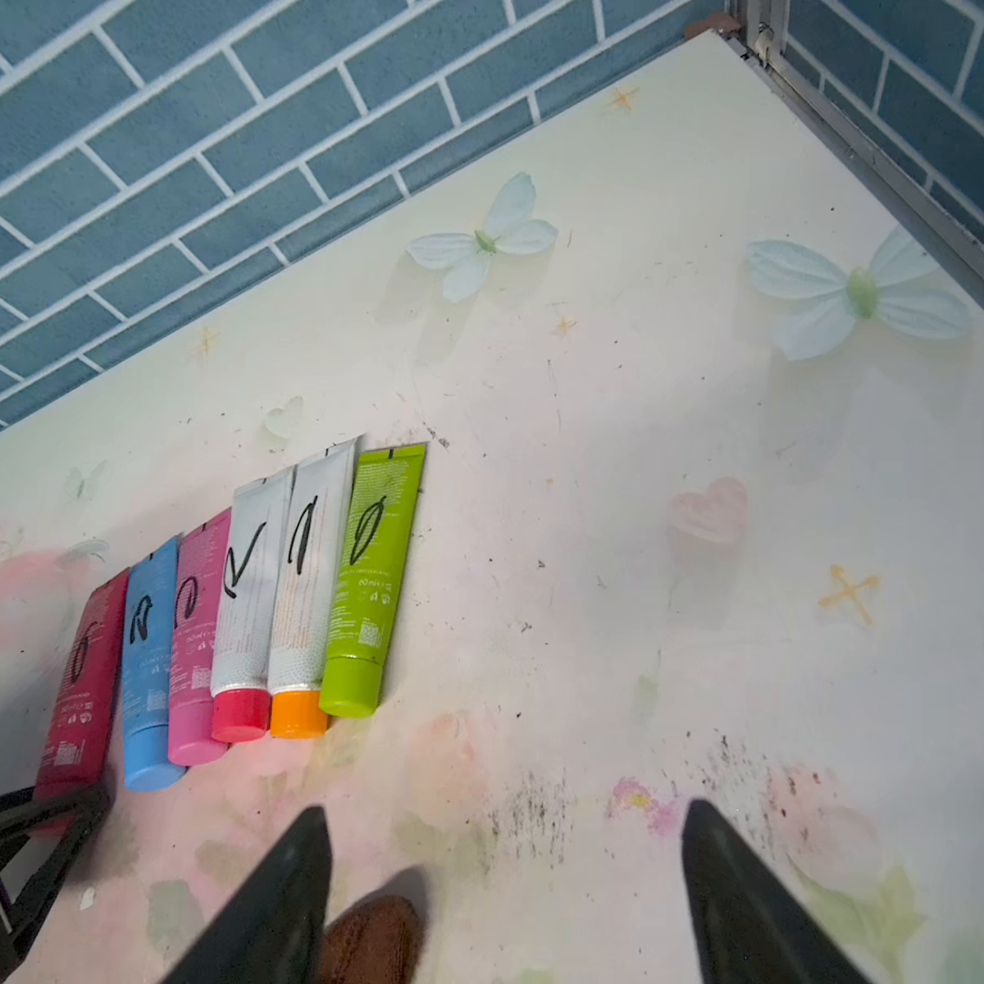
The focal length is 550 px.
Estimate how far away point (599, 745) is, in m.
0.255
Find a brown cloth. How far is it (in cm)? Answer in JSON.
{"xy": [372, 934], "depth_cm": 24.7}
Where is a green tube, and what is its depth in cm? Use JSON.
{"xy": [372, 579], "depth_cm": 30.5}
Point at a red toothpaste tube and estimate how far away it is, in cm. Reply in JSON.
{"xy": [93, 674], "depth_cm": 35.1}
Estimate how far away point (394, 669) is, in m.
0.304
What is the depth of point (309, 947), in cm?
8.5
